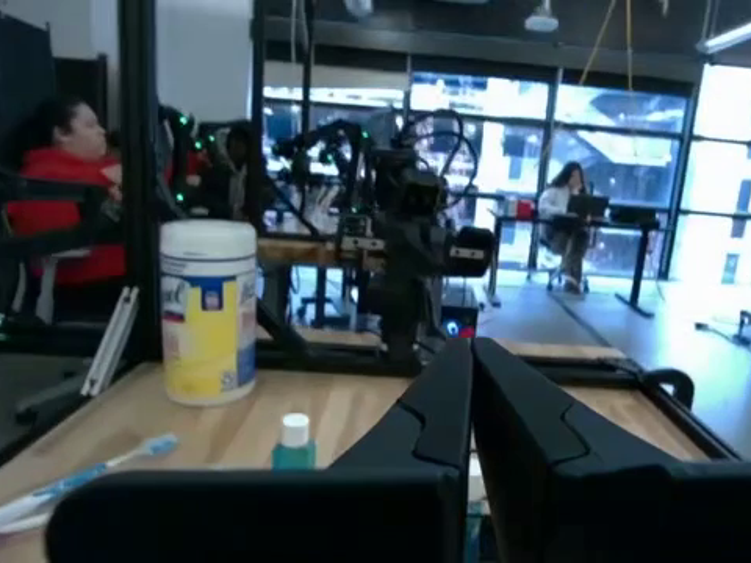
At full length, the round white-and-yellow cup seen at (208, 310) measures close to 214 mm.
